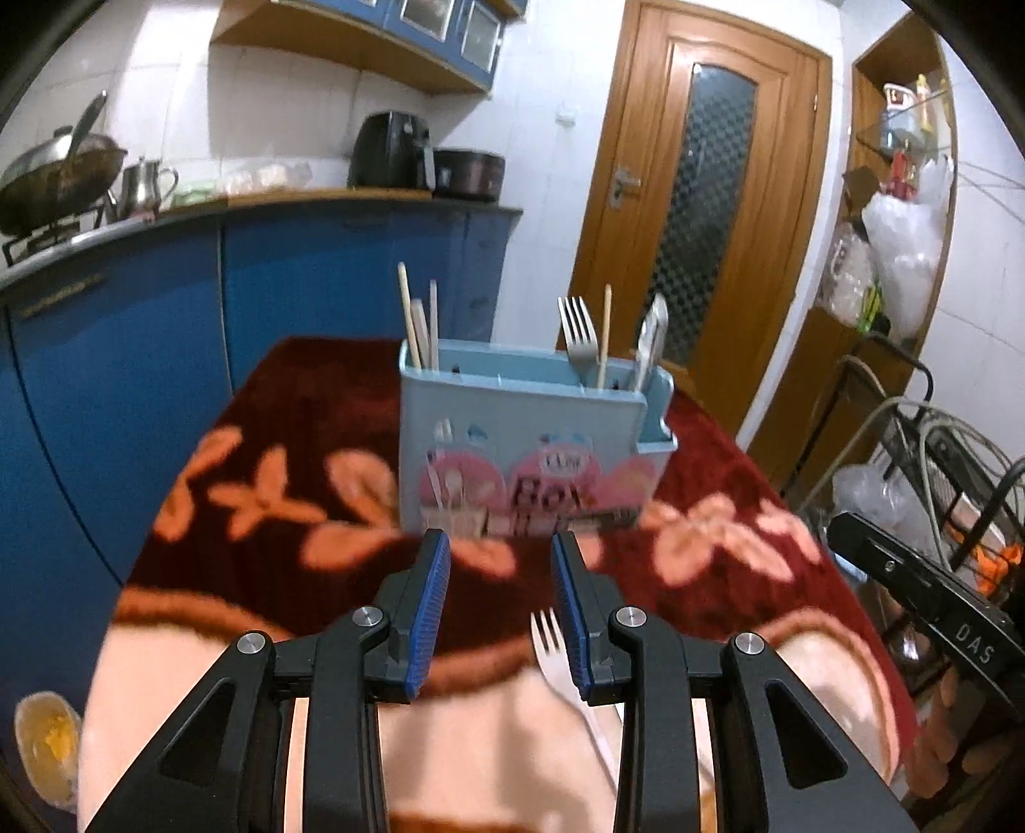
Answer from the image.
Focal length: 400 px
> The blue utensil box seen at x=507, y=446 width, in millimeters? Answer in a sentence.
The blue utensil box seen at x=507, y=446 is approximately 128 millimeters in width.
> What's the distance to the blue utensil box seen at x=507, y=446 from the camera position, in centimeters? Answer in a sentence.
Relative to the camera, the blue utensil box seen at x=507, y=446 sits at a depth of 22.9 centimeters.
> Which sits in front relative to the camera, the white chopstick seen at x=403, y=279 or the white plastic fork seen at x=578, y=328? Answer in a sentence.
Between the white chopstick seen at x=403, y=279 and the white plastic fork seen at x=578, y=328, the lens is nearest to the white chopstick.
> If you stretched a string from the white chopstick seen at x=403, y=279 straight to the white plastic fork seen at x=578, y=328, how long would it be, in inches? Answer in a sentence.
As the crow flies, the white chopstick seen at x=403, y=279 to the white plastic fork seen at x=578, y=328 is 5.0 inches.
